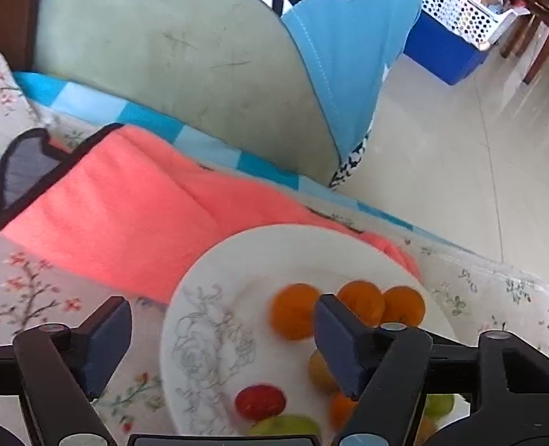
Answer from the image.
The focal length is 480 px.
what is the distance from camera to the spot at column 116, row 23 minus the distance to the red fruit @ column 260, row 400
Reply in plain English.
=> The spot at column 116, row 23 sits 14.3cm further back.
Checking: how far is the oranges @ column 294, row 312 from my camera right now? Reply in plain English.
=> It's about 27.7cm away.
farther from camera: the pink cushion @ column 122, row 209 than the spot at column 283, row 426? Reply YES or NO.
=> YES.
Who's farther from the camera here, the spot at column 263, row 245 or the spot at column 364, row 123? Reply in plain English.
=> I think the spot at column 364, row 123.
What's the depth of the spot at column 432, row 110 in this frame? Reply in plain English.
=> About 144.0cm from the camera.
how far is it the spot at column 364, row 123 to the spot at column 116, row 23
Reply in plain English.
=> About 23.0cm, straight-line.
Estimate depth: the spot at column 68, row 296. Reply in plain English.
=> About 25.3cm from the camera.
